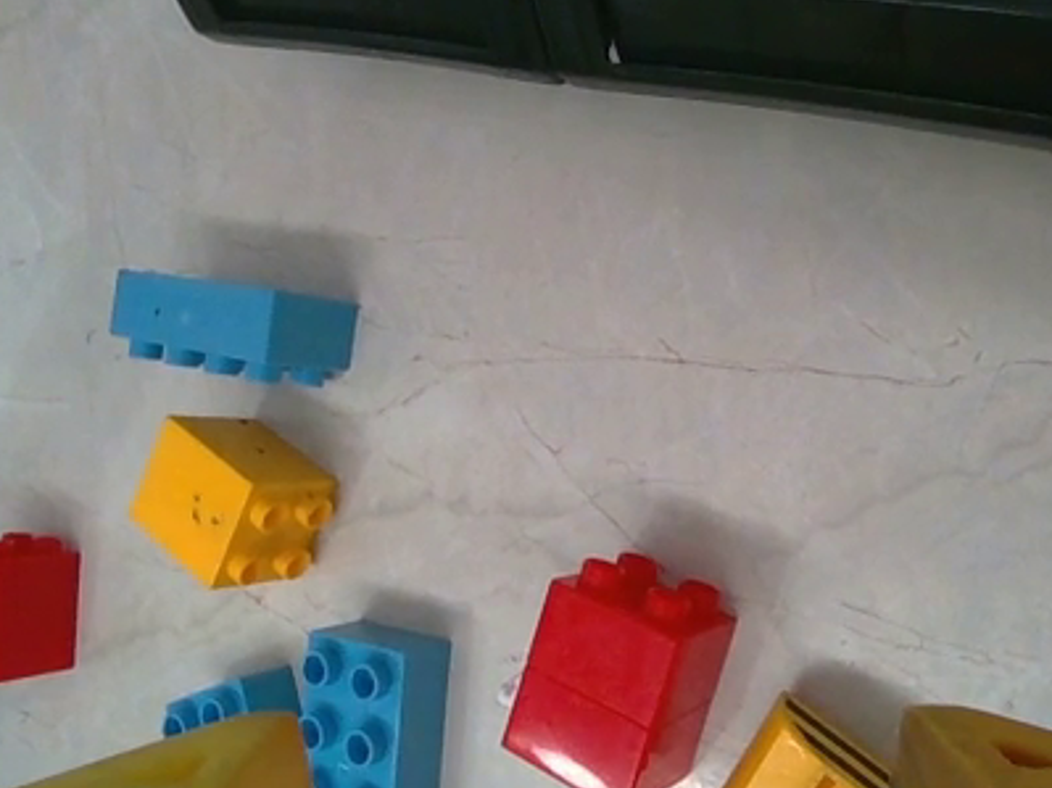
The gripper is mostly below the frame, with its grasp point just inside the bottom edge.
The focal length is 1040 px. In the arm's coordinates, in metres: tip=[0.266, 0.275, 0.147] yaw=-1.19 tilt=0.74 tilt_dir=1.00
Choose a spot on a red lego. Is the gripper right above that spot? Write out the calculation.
Red lego: at (3, 596)
Spot straight below the gripper: (908, 618)
Offset right in the picture ≈ -0.268 m
Offset up in the picture ≈ -0.002 m
Picture right, in the arm's axes = (cos(yaw), sin(yaw)) = (cos(-1.19), sin(-1.19)) = (0.372, -0.928)
Picture up, in the arm's axes = (-sin(yaw), cos(yaw)) = (0.928, 0.372)
Move = offset right · picture right + offset up · picture up = -0.268 · (0.372, -0.928) + (-0.002) · (0.928, 0.372) = (-0.102, 0.248) m
Goal = tip + move = (0.266, 0.275) + (-0.102, 0.248) = (0.164, 0.523) m
Length of the move = √((-0.102)² + 0.248²) = 0.268 m
Lined up (within 0.02 m)? 0.268 ≥ 0.02, so no
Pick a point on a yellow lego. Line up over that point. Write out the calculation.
Yellow lego: at (233, 499)
Spot straight below the gripper: (908, 618)
Offset right in the picture ≈ -0.159 m
Offset up in the picture ≈ 0.027 m
Picture right, in the arm's axes = (cos(yaw), sin(yaw)) = (cos(-1.19), sin(-1.19)) = (0.372, -0.928)
Picture up, in the arm's axes = (-sin(yaw), cos(yaw)) = (0.928, 0.372)
Move = offset right · picture right + offset up · picture up = -0.159 · (0.372, -0.928) + 0.027 · (0.928, 0.372) = (-0.034, 0.158) m
Goal = tip + move = (0.266, 0.275) + (-0.034, 0.158) = (0.232, 0.433) m
Length of the move = √((-0.034)² + 0.158²) = 0.162 m
Lined up before the move (within 0.02 m)? 0.162 ≥ 0.02, so no
